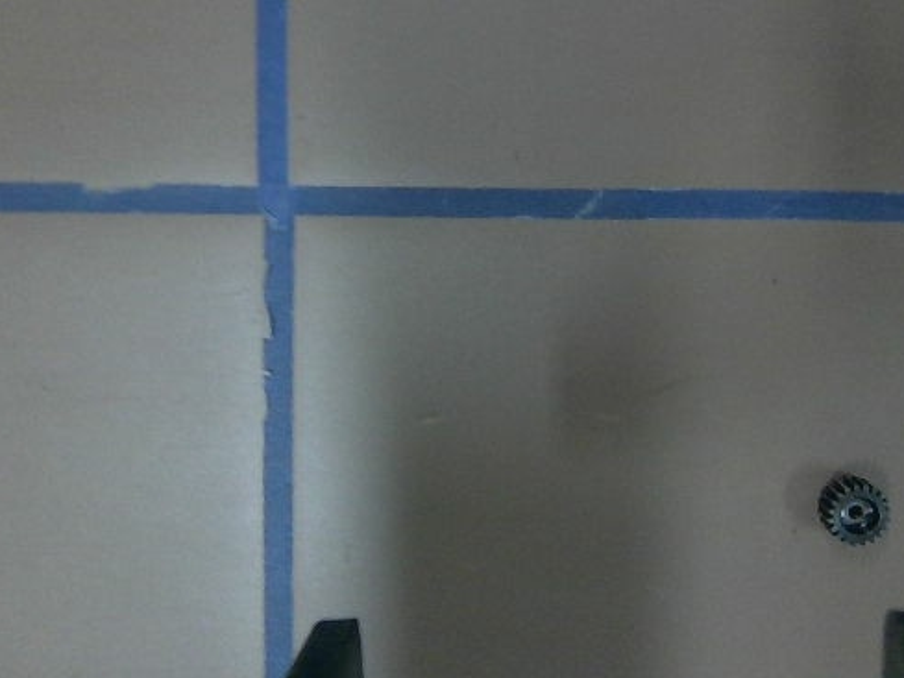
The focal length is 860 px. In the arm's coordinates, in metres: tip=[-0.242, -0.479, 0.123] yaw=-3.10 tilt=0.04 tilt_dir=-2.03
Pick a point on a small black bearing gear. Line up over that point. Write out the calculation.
Small black bearing gear: at (855, 508)
Where the gripper would land: (582, 462)
Gap right in the image ≈ 0.093 m
Gap up in the image ≈ -0.018 m
Image right, in the arm's axes = (cos(yaw), sin(yaw)) = (cos(-3.10), sin(-3.10)) = (-0.999, -0.042)
Image up, in the arm's axes = (-sin(yaw), cos(yaw)) = (0.042, -0.999)
Move = gap right × image right + gap up × image up = 0.093 × (-0.999, -0.042) + (-0.018) × (0.042, -0.999) = (-0.094, 0.014) m
Target = tip + move = (-0.242, -0.479) + (-0.094, 0.014) = (-0.336, -0.465) m
Distance to move = √((-0.094)² + 0.014²) = 0.095 m
Already lined up (within 0.02 m)? 0.095 ≥ 0.02, so no
